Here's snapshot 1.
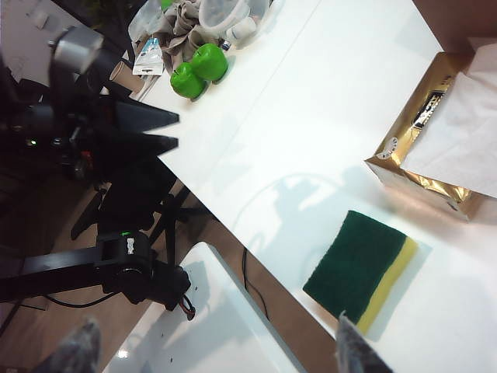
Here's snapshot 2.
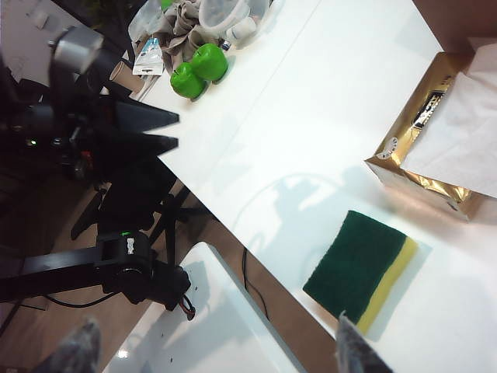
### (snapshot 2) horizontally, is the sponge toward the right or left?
Right

